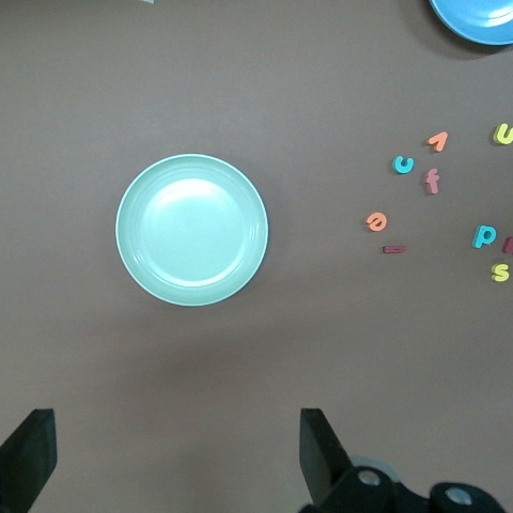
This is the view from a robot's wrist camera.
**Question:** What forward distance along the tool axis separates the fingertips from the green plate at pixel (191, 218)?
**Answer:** I'd say 40.0 cm.

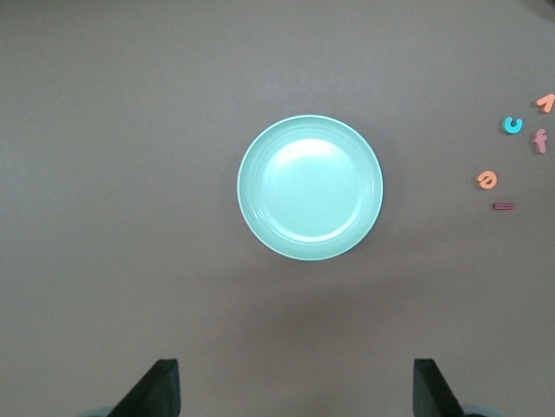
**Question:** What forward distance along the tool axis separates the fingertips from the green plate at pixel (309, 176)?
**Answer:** I'd say 40.0 cm.

